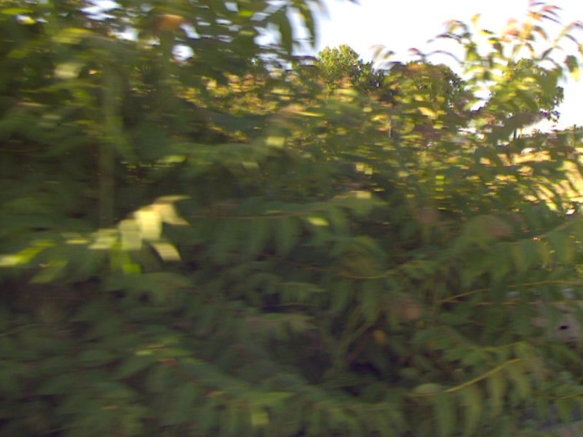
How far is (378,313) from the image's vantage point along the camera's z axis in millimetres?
2400

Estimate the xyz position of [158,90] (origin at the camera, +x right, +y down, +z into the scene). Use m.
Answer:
(-0.32, -0.29, 1.85)

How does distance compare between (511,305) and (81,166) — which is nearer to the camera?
(81,166)

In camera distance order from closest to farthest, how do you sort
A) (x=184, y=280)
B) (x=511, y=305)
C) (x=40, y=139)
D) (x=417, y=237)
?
1. (x=184, y=280)
2. (x=40, y=139)
3. (x=511, y=305)
4. (x=417, y=237)

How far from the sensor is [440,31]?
2768 mm

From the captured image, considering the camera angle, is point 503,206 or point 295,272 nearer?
point 295,272

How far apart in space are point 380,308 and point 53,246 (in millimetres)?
971

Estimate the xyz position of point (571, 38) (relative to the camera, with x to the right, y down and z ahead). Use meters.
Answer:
(0.95, -0.58, 2.59)

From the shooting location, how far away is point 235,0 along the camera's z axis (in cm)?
190

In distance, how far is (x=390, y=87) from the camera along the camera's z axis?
2562 millimetres

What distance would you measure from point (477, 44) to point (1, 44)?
1.54 m

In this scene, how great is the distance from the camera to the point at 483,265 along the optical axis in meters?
2.41

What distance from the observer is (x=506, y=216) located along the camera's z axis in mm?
2248

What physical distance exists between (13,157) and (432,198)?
4.21 feet

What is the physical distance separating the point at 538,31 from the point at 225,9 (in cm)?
123

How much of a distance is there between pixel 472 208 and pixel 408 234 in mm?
340

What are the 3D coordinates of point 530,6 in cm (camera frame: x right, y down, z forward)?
(79, -67, 254)

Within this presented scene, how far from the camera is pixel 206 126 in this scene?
199 cm

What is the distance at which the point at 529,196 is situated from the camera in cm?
248

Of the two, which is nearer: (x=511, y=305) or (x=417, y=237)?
(x=511, y=305)

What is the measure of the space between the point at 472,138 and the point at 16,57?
1.22 meters

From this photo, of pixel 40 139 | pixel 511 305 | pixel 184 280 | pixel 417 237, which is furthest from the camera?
pixel 417 237

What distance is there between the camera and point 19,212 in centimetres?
182
